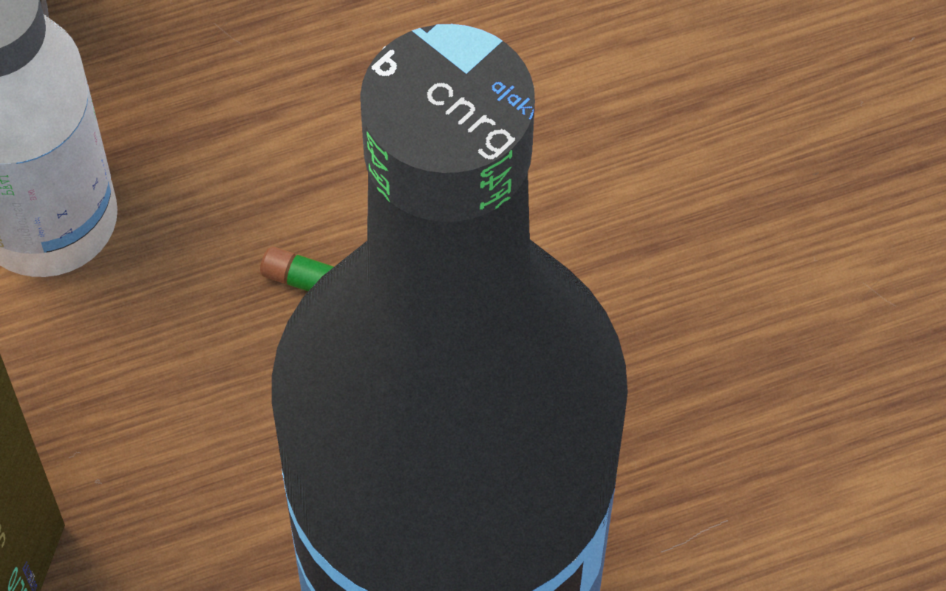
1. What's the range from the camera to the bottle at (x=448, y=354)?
47.2 centimetres
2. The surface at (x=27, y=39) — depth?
65.2 centimetres
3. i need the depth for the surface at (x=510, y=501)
50.0 centimetres
